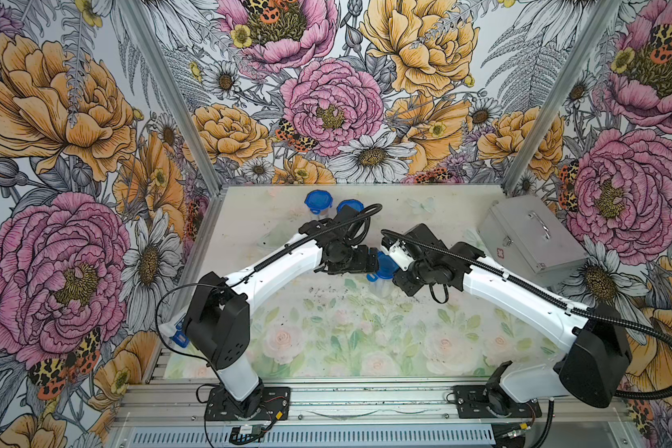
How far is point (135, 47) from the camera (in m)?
0.811
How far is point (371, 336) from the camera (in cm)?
86.4
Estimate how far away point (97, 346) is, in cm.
68.7
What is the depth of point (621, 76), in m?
0.760
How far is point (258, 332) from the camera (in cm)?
86.4
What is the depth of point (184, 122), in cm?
101.6
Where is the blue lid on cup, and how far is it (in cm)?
(317, 200), 100.9 cm
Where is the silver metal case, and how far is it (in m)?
(524, 228), 0.914 m
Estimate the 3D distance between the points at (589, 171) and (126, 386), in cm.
135.6
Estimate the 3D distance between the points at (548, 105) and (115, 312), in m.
1.357
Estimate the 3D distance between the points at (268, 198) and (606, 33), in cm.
114.9
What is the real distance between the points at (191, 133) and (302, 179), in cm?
42.6
